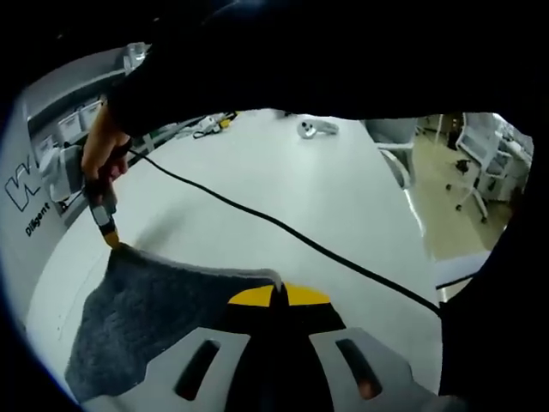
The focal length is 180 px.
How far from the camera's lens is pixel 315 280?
182 millimetres

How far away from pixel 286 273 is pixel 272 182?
0.199 m

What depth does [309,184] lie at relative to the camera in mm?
327

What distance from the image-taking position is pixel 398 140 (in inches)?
25.82

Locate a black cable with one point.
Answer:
[283, 227]

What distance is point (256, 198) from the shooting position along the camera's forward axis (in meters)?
0.318

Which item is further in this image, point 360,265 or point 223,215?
point 223,215

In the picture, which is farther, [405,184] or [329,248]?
[405,184]

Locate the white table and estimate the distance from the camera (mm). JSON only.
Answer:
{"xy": [300, 172], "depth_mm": 367}

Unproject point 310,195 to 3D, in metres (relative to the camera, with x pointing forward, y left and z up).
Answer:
(0.301, -0.055, 0.017)

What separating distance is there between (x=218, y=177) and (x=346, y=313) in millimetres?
380

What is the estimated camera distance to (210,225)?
28.2cm

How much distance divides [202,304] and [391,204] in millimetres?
293

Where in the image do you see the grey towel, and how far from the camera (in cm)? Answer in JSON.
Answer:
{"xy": [163, 318], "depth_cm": 14.7}

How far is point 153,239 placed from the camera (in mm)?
274

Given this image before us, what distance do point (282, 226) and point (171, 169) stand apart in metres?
0.498

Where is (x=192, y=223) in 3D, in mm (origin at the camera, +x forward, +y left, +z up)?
(292, 148, -31)

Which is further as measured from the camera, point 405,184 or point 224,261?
point 405,184

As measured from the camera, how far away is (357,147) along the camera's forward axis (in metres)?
0.434

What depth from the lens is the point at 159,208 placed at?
356mm
